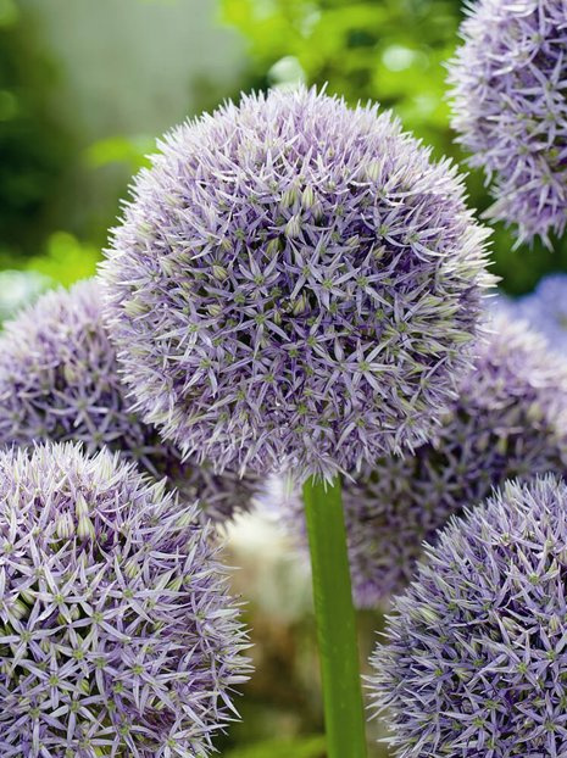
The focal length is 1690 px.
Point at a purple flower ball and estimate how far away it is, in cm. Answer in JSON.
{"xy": [295, 285], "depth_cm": 65.8}
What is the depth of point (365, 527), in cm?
83.3
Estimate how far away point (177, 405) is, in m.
0.689
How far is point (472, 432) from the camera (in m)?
0.818
